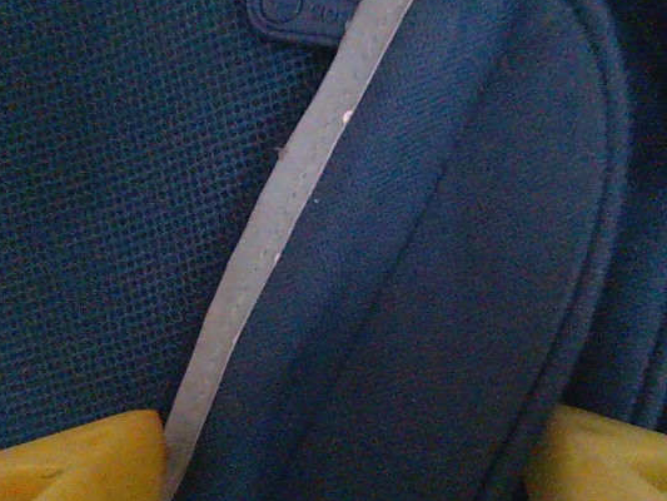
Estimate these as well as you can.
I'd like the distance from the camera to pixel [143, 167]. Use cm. 9.7 centimeters
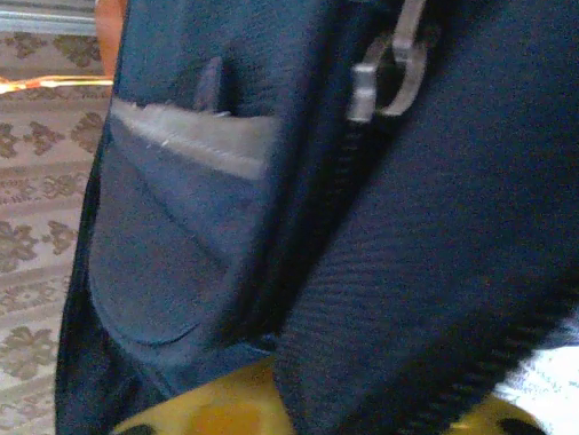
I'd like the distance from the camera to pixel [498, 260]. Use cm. 4.8 centimeters
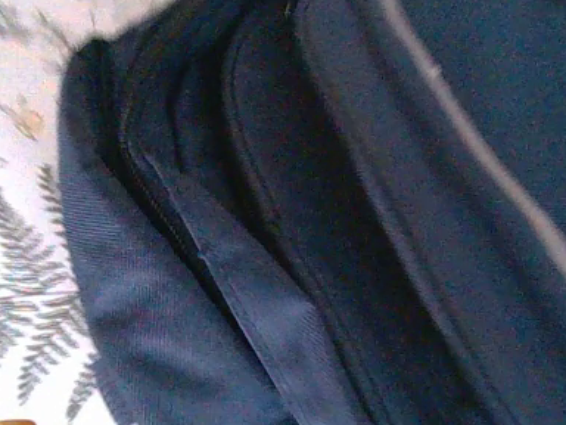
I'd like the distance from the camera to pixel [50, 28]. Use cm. 25.0 centimeters
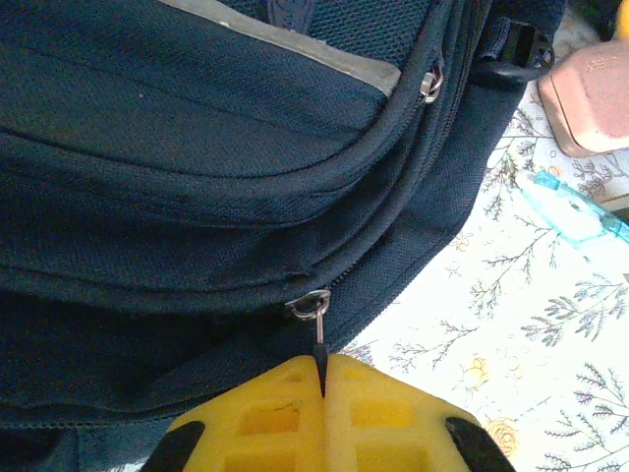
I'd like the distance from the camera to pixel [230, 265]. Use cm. 8.5 centimeters
